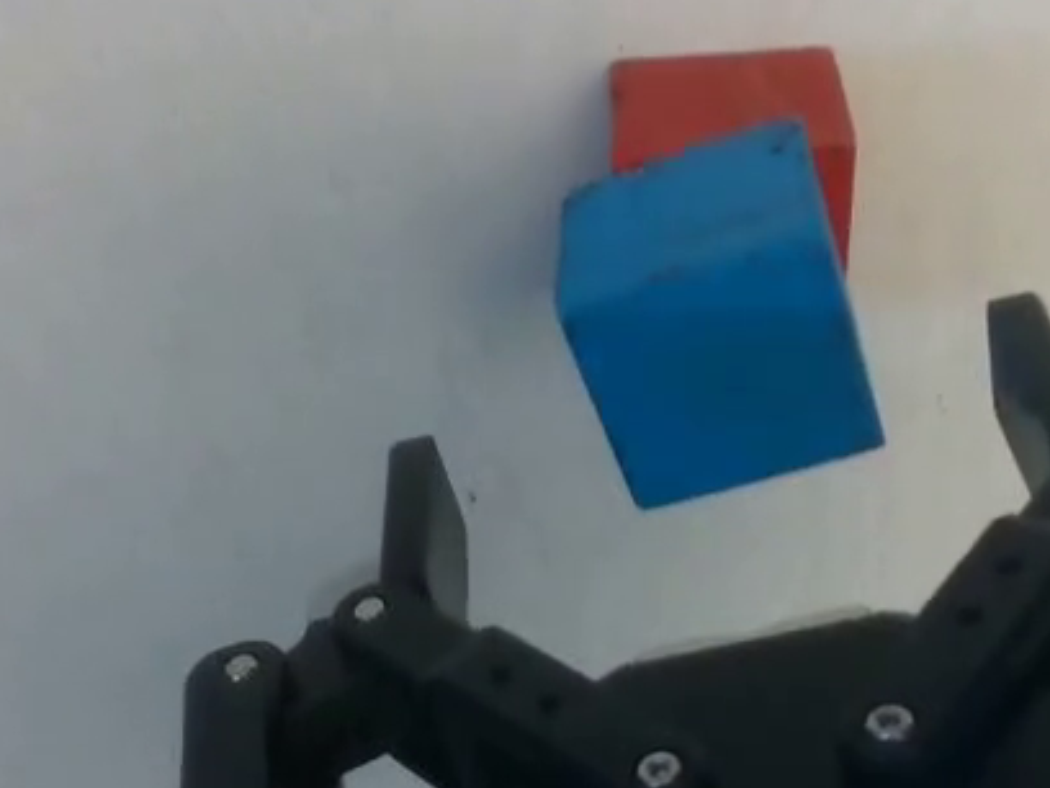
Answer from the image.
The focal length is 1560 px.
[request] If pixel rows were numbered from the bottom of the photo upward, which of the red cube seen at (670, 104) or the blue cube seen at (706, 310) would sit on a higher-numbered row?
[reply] the red cube
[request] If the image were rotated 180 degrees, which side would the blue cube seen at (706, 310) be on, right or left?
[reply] left
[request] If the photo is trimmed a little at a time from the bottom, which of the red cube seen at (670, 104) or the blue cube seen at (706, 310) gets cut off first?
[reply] the blue cube
